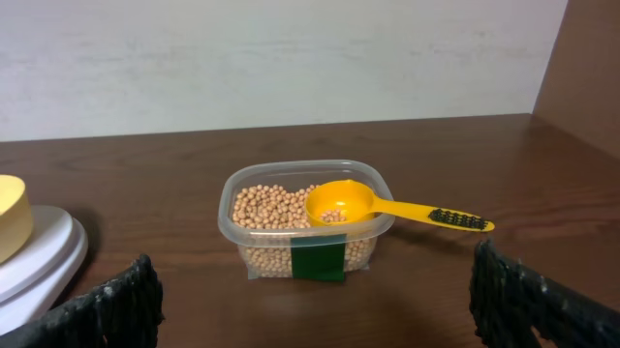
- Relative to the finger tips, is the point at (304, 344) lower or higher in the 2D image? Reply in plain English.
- The point at (304, 344) is lower in the 2D image.
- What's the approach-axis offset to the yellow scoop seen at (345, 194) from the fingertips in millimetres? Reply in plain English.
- In the pointing direction, the distance still to close between the jaws and the yellow scoop seen at (345, 194) is 200 mm.
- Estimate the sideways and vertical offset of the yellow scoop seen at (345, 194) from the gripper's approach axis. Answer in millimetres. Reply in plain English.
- Aligning the claw with the yellow scoop seen at (345, 194) in the tool frame takes 36 mm right and 77 mm down.
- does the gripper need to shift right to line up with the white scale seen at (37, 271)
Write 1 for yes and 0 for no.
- 0
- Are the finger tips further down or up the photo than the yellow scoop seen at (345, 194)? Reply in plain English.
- The finger tips are further down in the photo.
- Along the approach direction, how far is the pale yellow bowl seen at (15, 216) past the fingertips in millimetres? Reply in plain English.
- Along the tool axis, the pale yellow bowl sits beyond the tool tip by 155 mm.
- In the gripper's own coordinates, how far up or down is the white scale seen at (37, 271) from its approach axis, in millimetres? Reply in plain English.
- In the tool frame, the vertical correction needed to align with the white scale seen at (37, 271) is 116 mm down.
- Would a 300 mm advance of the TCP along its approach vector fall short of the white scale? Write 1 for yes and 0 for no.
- 0
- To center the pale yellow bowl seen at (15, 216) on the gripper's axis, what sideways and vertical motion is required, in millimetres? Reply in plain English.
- Aligning the claw with the pale yellow bowl seen at (15, 216) in the tool frame takes 252 mm left and 74 mm down.
